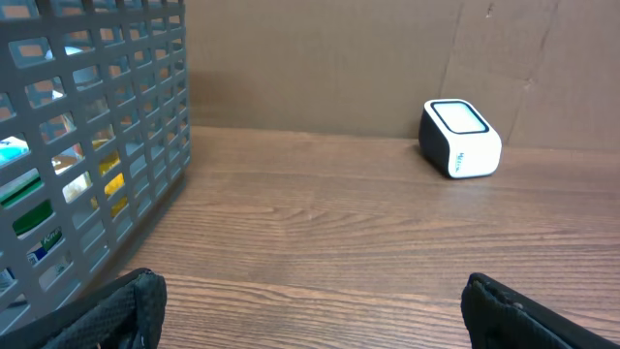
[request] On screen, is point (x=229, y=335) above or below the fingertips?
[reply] below
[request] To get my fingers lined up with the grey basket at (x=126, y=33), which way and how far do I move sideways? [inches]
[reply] left by 5.8 inches
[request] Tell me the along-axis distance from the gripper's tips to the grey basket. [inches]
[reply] 7.9 inches
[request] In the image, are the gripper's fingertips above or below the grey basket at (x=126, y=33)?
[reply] below
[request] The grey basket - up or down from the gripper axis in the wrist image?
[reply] up
